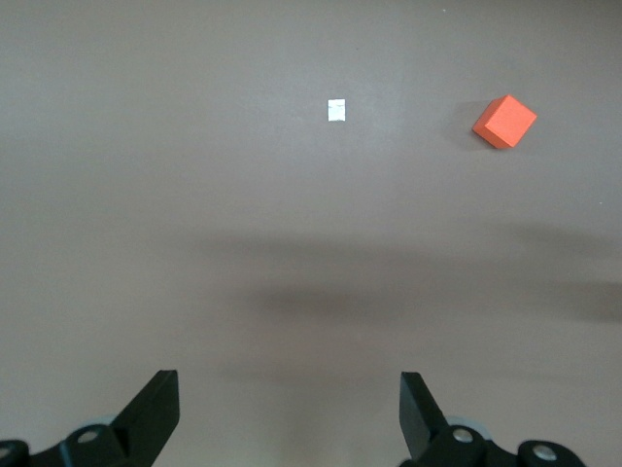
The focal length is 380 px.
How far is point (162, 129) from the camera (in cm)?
55.0
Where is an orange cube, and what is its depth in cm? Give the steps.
Position in the image: (503, 120)
Opposite edges: (486, 109), (522, 136)
Span in the image = √((522 − 486)² + (136 − 109)²) = 45 px
True span ≈ 5.9 cm
Distance = focal length × true span / span in the image = 380 × 5.9 / 45 = 49.8 cm
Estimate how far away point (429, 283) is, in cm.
58.2
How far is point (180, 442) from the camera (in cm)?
65.9
